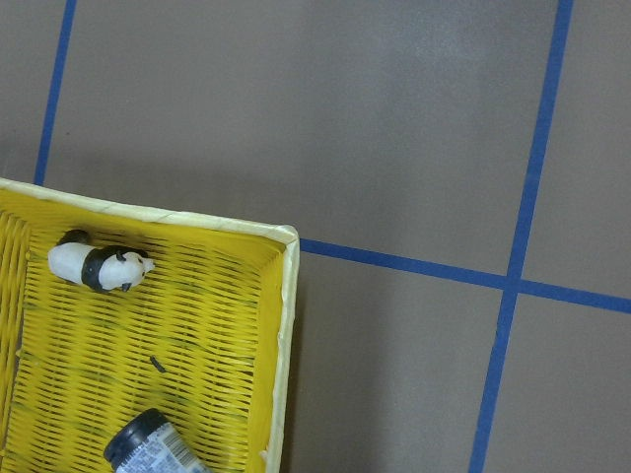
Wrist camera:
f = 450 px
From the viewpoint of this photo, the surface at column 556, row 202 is 32.4 cm away.
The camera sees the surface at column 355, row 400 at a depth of 34.5 cm.
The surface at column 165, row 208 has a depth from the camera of 37.5 cm.
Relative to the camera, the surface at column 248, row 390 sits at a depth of 34.7 cm.
